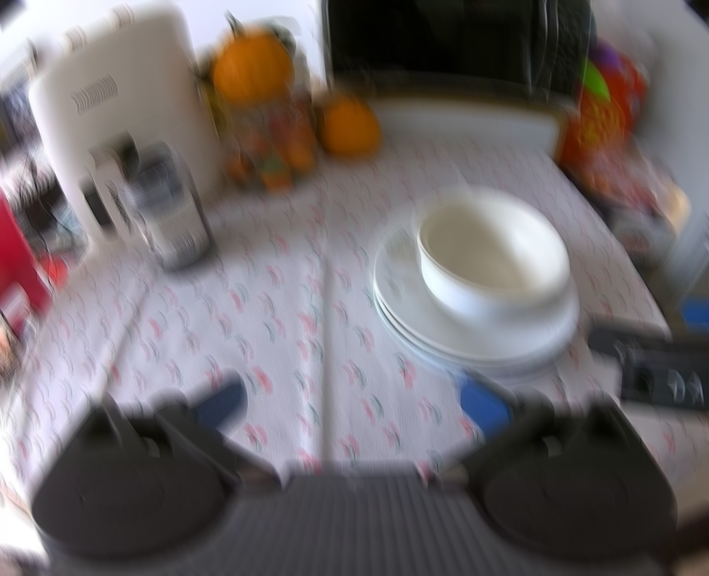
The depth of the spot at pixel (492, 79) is 16 inches.
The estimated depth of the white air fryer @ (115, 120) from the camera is 10 inches.
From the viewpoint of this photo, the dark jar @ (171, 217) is 10 inches away.
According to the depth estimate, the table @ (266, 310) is 11 inches from the camera.
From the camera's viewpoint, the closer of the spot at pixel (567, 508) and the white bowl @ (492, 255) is the spot at pixel (567, 508).
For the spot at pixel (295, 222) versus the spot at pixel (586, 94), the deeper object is the spot at pixel (586, 94).
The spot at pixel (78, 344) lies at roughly 10 inches from the camera.
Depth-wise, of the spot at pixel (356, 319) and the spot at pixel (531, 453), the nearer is the spot at pixel (531, 453).
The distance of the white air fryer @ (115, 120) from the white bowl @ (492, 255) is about 16 inches.
